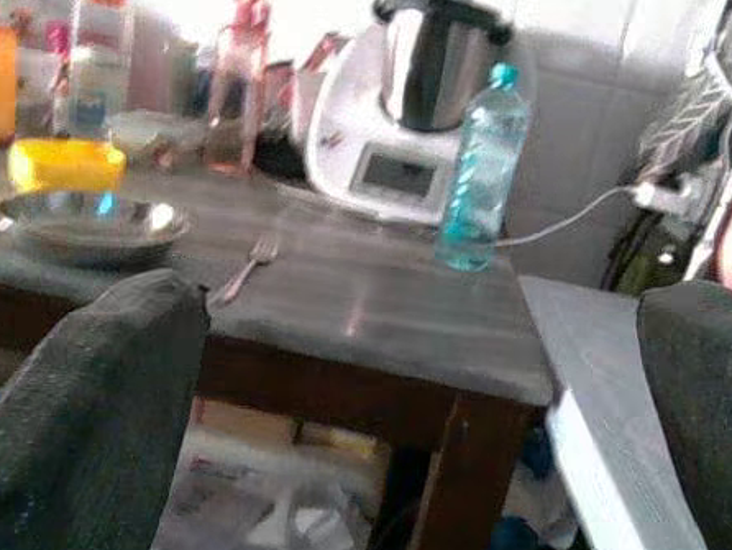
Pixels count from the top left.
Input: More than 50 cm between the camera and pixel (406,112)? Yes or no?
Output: yes
